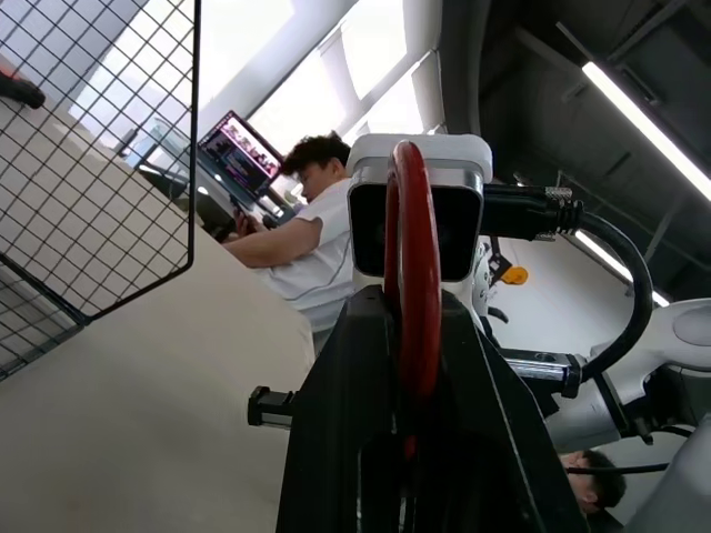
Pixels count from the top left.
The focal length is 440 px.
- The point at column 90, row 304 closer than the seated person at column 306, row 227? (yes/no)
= yes
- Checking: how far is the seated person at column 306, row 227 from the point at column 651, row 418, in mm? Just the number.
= 784
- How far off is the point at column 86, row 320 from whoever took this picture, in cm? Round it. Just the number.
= 26
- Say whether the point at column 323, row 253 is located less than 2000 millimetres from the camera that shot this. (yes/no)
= yes
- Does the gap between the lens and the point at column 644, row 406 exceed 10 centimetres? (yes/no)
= yes
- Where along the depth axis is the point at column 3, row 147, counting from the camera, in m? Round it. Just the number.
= 0.35
